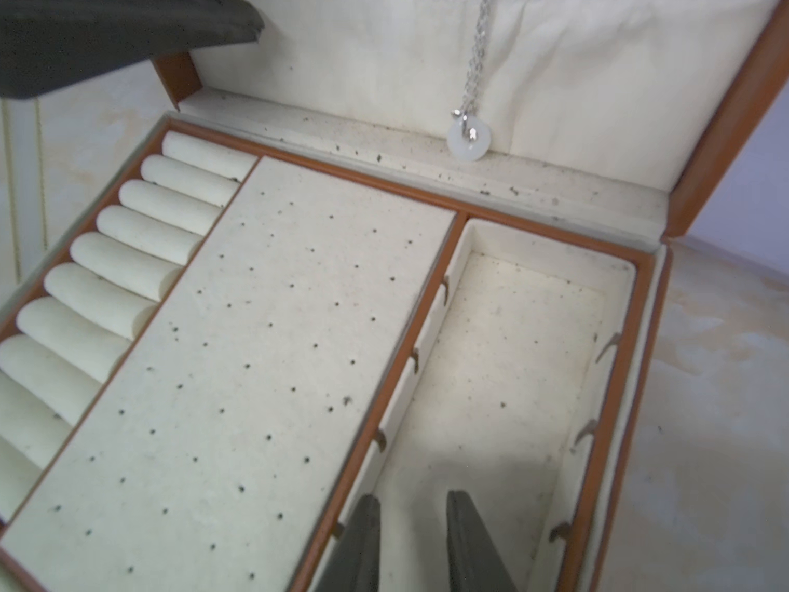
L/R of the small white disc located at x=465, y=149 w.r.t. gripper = right
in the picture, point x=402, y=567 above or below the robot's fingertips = below
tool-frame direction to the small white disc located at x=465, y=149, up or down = up
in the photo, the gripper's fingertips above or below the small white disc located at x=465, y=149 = below
